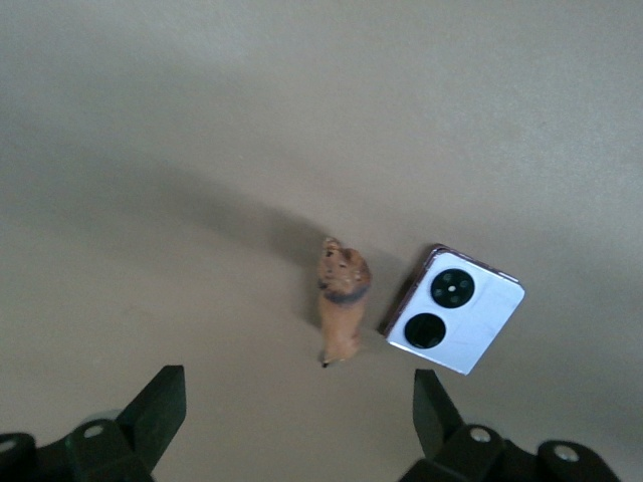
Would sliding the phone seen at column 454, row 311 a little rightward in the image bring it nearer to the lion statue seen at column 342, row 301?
no
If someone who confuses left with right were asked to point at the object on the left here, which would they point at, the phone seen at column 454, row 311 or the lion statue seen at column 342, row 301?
the phone
